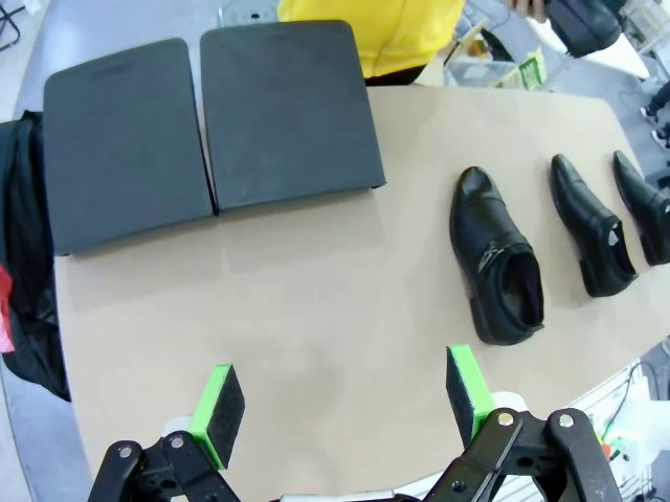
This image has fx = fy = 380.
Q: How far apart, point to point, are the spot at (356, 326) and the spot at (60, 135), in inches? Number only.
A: 18.3
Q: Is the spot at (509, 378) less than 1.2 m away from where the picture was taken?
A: Yes
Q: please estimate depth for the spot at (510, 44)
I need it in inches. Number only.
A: 80.7
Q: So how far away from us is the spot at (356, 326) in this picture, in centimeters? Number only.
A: 48.9
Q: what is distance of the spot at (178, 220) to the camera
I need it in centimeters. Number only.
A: 41.9
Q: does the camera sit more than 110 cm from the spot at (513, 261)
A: No
